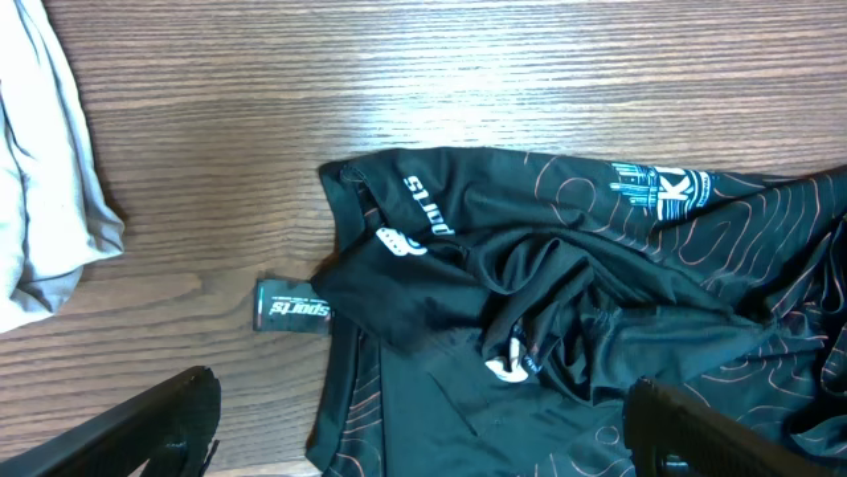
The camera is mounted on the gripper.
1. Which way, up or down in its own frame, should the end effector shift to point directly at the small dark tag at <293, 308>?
It's down.
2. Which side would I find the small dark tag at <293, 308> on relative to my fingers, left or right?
I'm going with left.
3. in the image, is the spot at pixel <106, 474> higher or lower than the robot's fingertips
The spot at pixel <106, 474> is lower in the image.
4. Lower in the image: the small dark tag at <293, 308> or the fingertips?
The fingertips are lower in the image.
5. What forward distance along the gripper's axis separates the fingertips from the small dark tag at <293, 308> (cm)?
Approximately 13.1 centimeters.
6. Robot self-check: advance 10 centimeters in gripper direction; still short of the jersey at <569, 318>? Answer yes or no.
Yes
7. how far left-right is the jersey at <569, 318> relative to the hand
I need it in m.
Looks like 0.089 meters right.
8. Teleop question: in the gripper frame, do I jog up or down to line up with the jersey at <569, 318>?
It's down in the gripper's frame.
